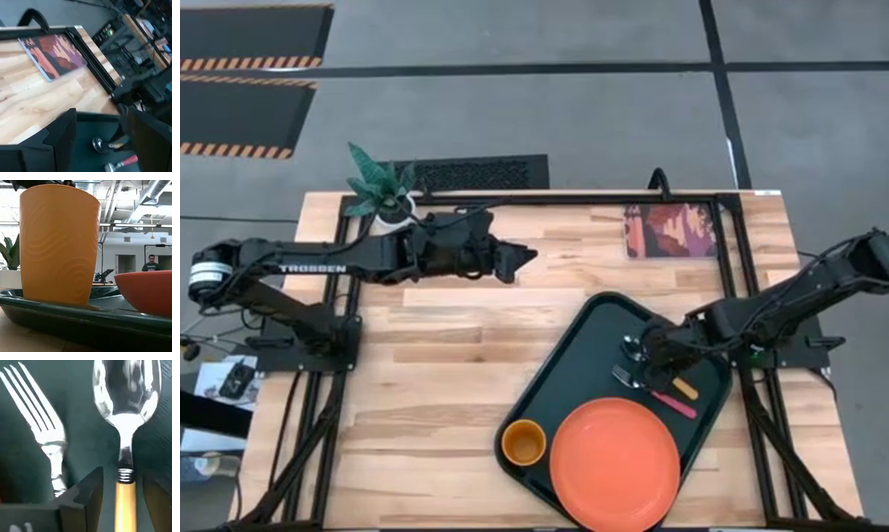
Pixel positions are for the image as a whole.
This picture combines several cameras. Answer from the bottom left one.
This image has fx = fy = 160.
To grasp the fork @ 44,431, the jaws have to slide left.
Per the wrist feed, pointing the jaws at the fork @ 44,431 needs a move up.
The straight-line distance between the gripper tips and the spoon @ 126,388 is 5.6 cm.
